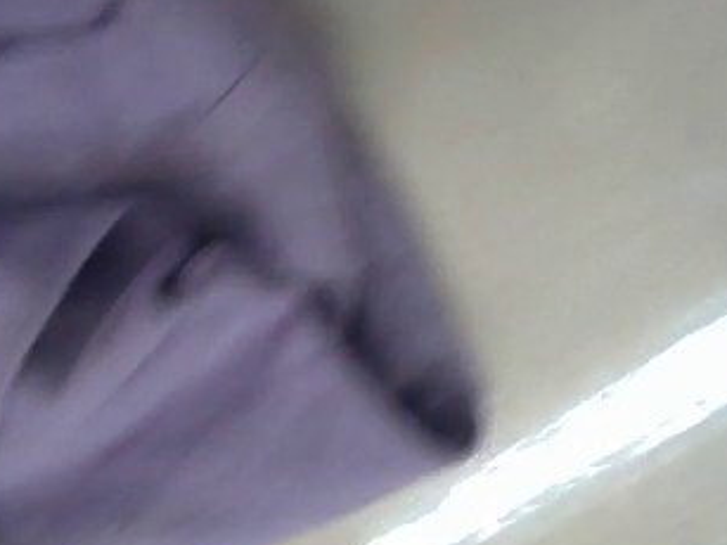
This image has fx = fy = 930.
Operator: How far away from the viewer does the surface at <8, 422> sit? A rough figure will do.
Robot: 19 cm
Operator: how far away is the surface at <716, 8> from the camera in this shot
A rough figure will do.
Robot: 13 cm
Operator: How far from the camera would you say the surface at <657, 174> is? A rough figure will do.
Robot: 14 cm
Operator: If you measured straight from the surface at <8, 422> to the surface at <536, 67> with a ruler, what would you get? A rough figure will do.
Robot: 13 cm
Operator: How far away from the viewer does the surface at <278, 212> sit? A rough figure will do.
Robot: 15 cm
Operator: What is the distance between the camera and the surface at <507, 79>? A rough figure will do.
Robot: 14 cm
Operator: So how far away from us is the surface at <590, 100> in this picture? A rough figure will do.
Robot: 14 cm
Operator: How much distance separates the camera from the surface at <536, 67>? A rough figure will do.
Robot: 14 cm
